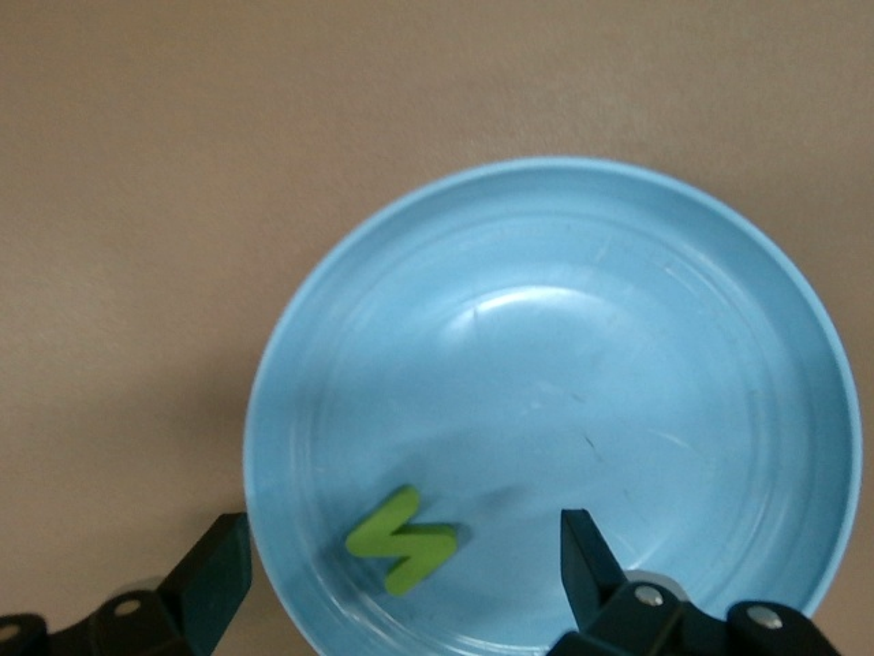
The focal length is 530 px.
* **the blue plate at 541,338 left/right of gripper:** right
* **estimated depth of the blue plate at 541,338 (cm):** 18.6
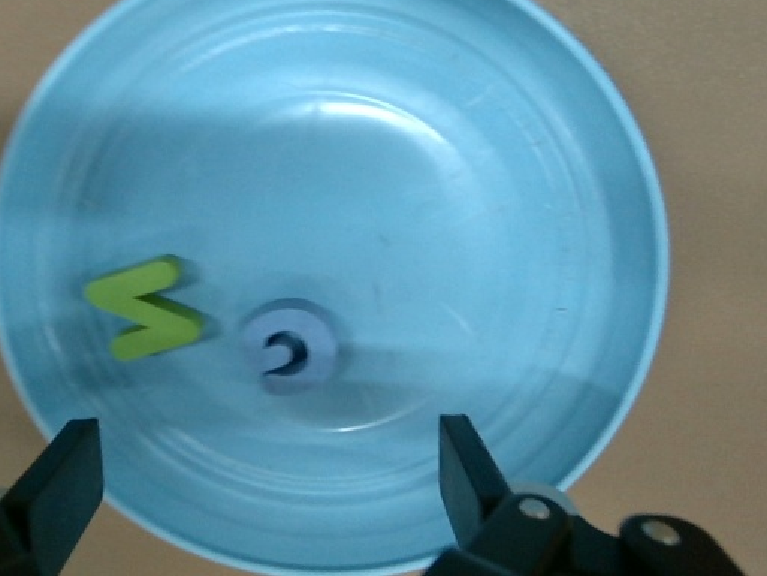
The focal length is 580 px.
* **the blue plate at 356,130 left/right of gripper:** right
* **estimated depth of the blue plate at 356,130 (cm):** 17.8
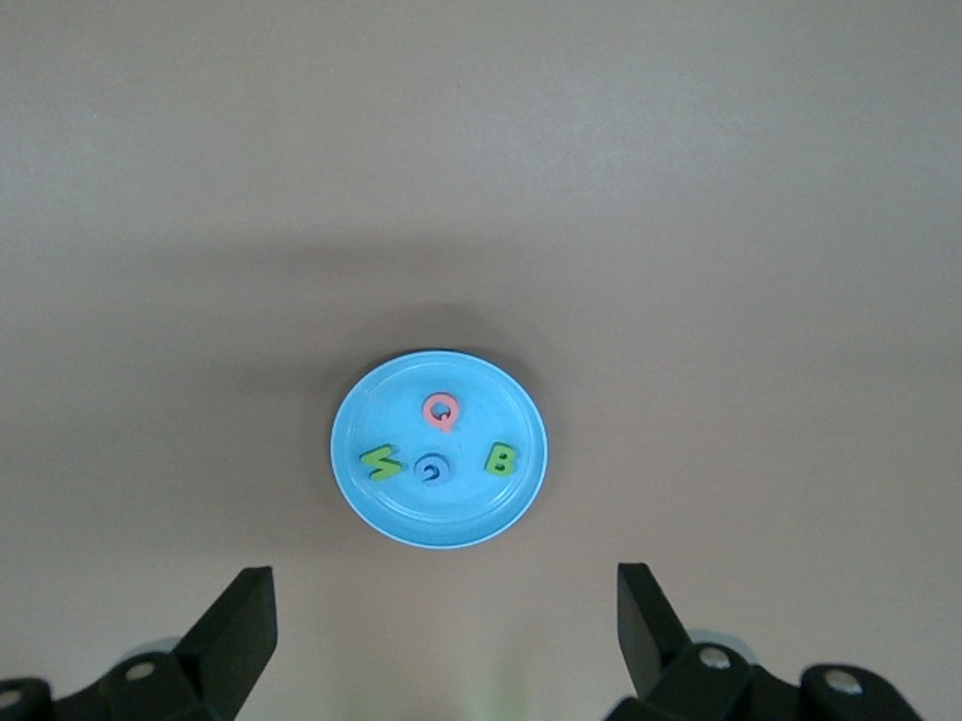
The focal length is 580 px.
* **the blue plate at 439,439 left/right of gripper:** left
* **estimated depth of the blue plate at 439,439 (cm):** 55.0
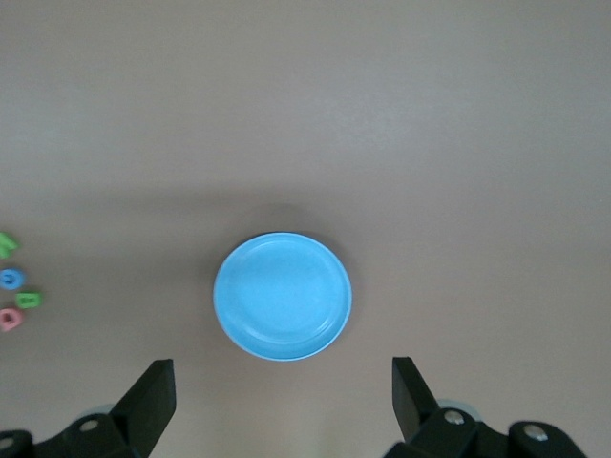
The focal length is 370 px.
* **the blue plate at 283,293 left/right of gripper:** left
* **estimated depth of the blue plate at 283,293 (cm):** 55.3
